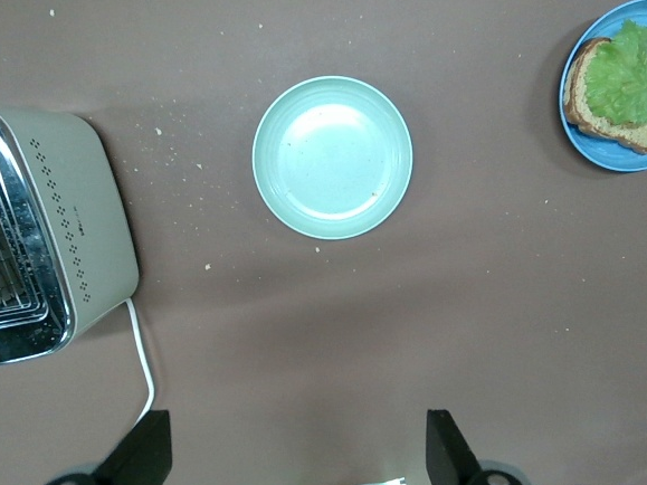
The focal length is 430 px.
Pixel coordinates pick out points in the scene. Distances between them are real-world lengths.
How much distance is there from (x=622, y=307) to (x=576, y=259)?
0.105 m

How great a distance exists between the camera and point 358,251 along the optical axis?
1.919 feet

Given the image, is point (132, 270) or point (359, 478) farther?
point (359, 478)

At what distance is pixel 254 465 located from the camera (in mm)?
654

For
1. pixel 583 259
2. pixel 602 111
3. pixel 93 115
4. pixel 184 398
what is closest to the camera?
pixel 602 111

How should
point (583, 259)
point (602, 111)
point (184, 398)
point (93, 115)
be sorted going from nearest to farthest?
1. point (602, 111)
2. point (93, 115)
3. point (583, 259)
4. point (184, 398)

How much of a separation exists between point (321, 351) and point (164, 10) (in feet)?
1.574

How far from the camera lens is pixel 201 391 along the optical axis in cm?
62.7

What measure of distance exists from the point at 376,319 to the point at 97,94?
46.3 cm

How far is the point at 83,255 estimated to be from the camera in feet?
1.468

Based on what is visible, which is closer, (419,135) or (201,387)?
(419,135)

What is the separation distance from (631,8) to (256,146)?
1.557ft

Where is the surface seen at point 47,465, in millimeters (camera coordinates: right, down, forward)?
(-422, 341, 651)

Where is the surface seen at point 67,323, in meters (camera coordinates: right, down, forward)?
(-0.249, 0.079, 0.418)

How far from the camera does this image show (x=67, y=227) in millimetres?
430

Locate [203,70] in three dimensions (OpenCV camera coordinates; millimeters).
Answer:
(-147, -210, 537)

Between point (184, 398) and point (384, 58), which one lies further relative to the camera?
point (184, 398)

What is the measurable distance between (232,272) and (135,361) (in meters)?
0.197

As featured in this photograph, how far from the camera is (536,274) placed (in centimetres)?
59.3

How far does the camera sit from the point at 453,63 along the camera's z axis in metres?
0.536

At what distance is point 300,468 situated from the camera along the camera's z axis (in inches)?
25.81

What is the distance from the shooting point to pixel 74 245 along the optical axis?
435 millimetres

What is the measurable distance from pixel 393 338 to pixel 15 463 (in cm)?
60.5
